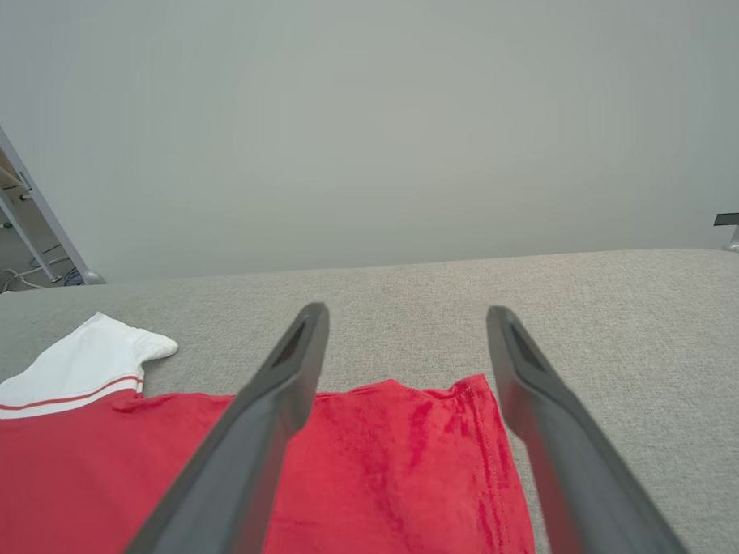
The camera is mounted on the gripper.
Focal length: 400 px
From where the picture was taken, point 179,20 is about 21.2in away.
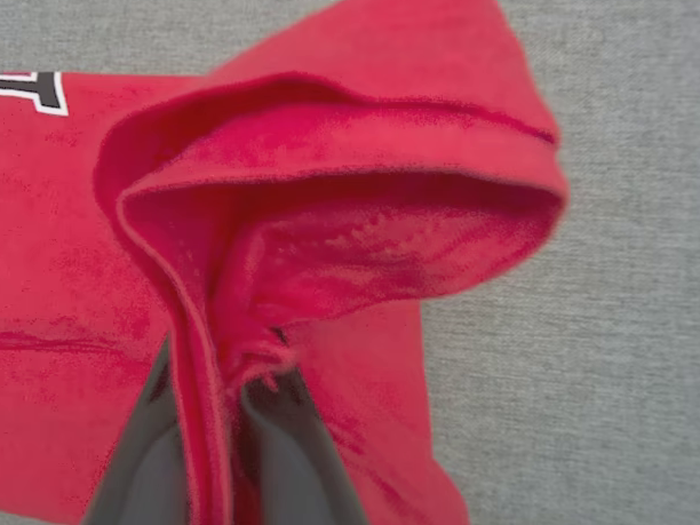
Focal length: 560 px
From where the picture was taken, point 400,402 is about 6.5in away.
